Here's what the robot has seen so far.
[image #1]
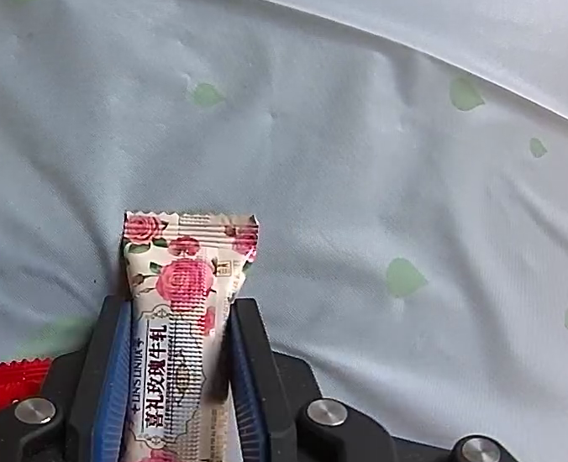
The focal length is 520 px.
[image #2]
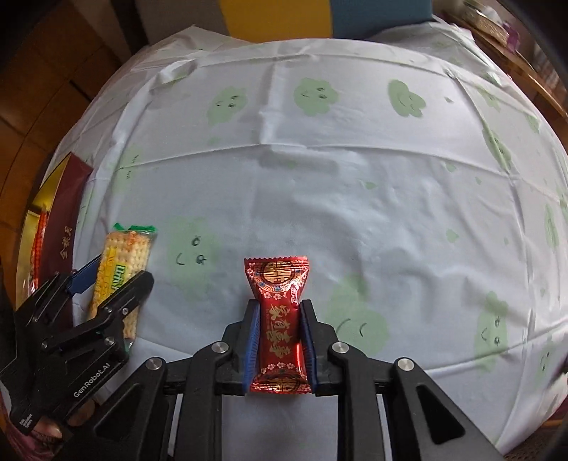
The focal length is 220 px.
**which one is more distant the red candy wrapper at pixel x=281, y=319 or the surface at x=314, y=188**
The surface at x=314, y=188.

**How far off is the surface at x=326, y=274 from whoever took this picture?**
13.6 cm.

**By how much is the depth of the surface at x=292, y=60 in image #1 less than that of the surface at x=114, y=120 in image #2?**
10.4 cm.

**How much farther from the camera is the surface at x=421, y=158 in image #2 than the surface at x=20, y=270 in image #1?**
2.9 cm.

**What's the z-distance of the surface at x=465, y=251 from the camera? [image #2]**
12.0 cm.

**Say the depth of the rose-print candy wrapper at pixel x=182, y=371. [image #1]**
10.9 cm.

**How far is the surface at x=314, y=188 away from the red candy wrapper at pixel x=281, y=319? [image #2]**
9.5 cm.

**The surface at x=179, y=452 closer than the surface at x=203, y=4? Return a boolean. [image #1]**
True

